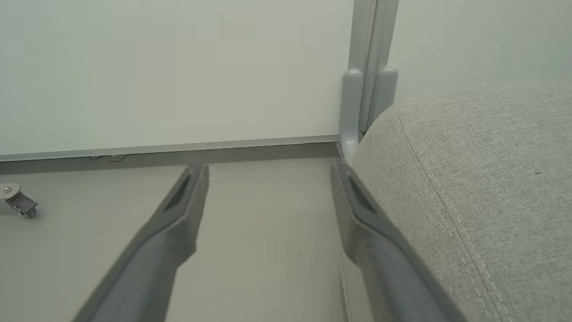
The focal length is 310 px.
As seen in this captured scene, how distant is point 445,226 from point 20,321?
0.651 meters

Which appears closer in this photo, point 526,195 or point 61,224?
point 526,195

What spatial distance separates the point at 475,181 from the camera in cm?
22.5

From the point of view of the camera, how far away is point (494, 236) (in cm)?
19.4

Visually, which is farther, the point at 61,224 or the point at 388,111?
the point at 61,224

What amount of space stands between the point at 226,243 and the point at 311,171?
0.852 ft

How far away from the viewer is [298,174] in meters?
0.723

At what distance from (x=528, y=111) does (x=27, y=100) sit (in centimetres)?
83.9

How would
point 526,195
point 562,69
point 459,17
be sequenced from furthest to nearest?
1. point 562,69
2. point 459,17
3. point 526,195

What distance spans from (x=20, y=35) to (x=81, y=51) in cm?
11.5

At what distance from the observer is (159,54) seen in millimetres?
568

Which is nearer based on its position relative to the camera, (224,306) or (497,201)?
(497,201)

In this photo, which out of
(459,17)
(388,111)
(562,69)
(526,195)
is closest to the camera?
(526,195)

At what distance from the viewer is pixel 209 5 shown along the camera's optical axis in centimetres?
52.1

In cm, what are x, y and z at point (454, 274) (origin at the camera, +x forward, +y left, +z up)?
(19.5, -10.1, -6.8)

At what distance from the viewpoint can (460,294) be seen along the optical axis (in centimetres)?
18.7

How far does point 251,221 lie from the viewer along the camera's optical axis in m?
0.624

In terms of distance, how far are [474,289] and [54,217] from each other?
77.8 cm

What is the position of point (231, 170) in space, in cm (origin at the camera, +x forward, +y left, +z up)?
(74.1, 13.2, -2.3)

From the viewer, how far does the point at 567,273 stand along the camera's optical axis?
0.544ft

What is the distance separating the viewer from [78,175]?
2.436ft

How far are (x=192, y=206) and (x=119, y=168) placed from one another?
0.778m

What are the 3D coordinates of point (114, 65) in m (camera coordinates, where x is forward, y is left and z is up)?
(0.573, 0.341, 0.190)
